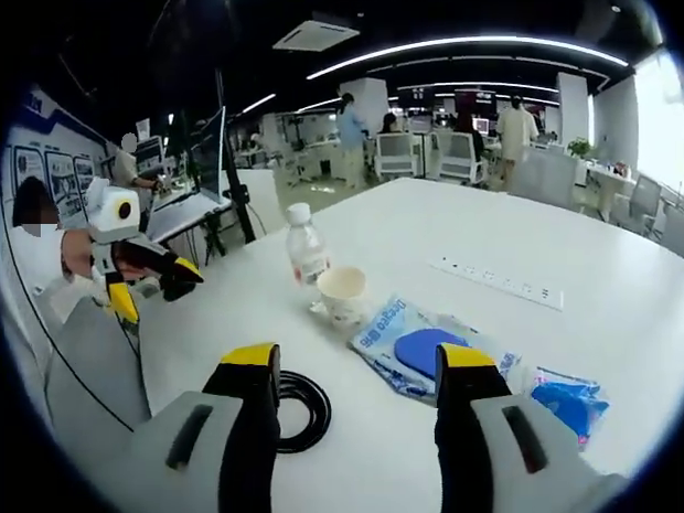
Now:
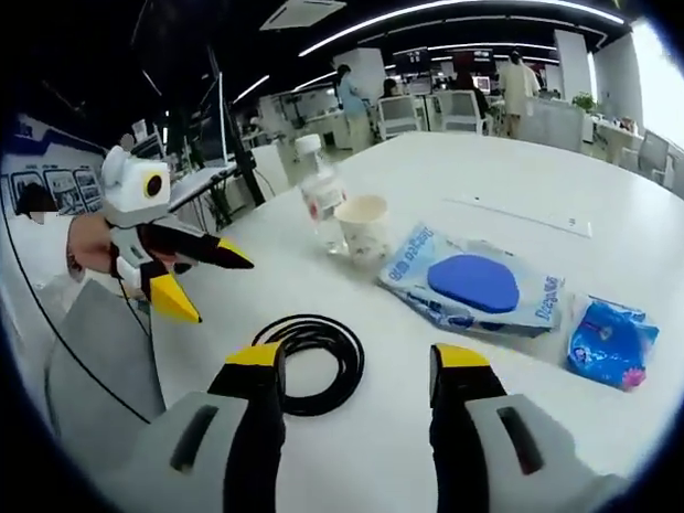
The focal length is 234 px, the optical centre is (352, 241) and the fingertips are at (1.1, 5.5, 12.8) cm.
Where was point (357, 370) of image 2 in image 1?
[325, 420]
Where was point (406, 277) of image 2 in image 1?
[376, 345]
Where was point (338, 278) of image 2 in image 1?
[316, 337]
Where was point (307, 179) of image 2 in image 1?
[295, 243]
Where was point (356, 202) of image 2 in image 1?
[338, 275]
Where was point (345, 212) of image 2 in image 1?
[327, 285]
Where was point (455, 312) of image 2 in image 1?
[413, 382]
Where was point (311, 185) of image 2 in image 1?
[299, 250]
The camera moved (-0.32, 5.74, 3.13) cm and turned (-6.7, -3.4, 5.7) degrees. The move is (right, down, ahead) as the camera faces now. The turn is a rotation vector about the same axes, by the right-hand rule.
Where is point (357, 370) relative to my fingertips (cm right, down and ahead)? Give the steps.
In image 1: (325, 420)
Lens distortion: too large to triangulate
Depth by eye ≈ 18.7 cm
Right of the camera ≈ 0.4 cm
Down from the camera ≈ 11.5 cm
From the fingertips = (right, down, depth) - fingertips = (0.4, 11.5, 18.7) - (1.1, 5.5, 12.8) = (-0.7, 6.0, 5.9) cm
Would closing now pinch that exact spot? no
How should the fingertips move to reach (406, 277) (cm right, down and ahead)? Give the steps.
In image 1: (376, 345)
Lens distortion: too large to triangulate
Depth by eye ≈ 27.3 cm
Right of the camera ≈ 6.5 cm
Down from the camera ≈ 4.3 cm
From the fingertips = (right, down, depth) - fingertips = (6.5, 4.3, 27.3) - (1.1, 5.5, 12.8) = (5.4, -1.2, 14.5) cm
Would closing now pinch that exact spot? no
